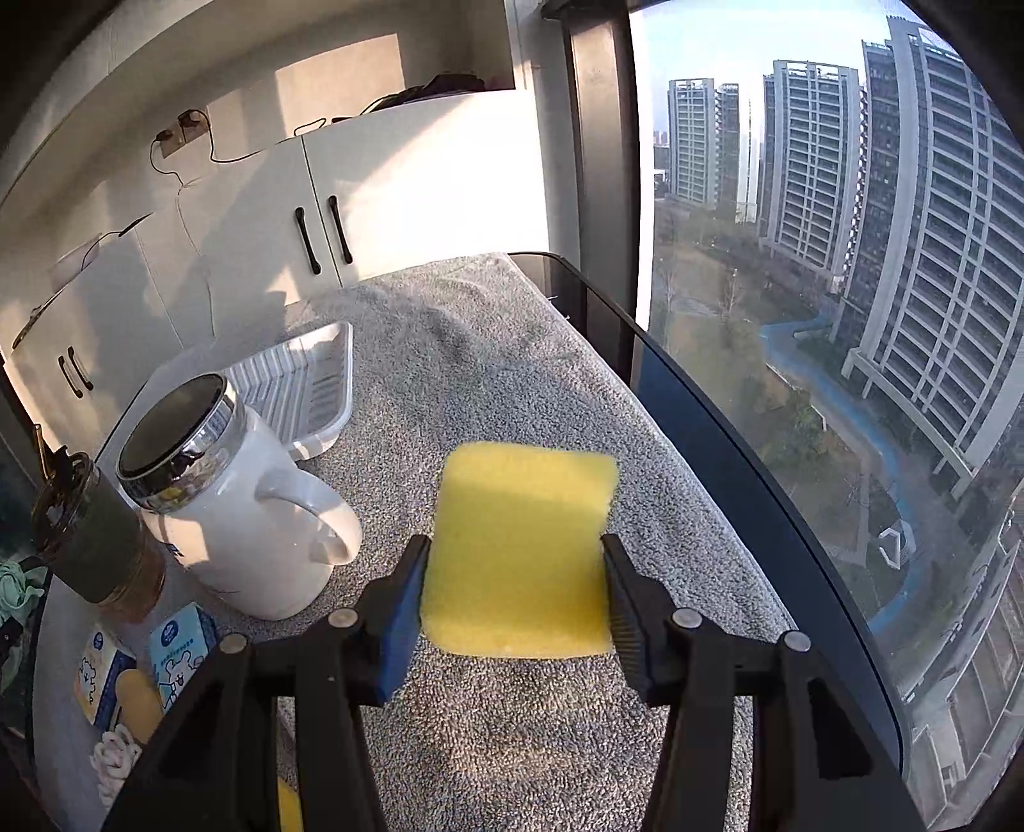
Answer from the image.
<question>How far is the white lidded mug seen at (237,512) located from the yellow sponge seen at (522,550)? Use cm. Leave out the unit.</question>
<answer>12.5</answer>
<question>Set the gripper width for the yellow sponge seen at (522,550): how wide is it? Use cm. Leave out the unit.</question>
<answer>4.9</answer>
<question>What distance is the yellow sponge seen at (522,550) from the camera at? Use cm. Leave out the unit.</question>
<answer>10.6</answer>
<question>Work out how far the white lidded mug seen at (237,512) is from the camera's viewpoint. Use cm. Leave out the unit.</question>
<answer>13.7</answer>
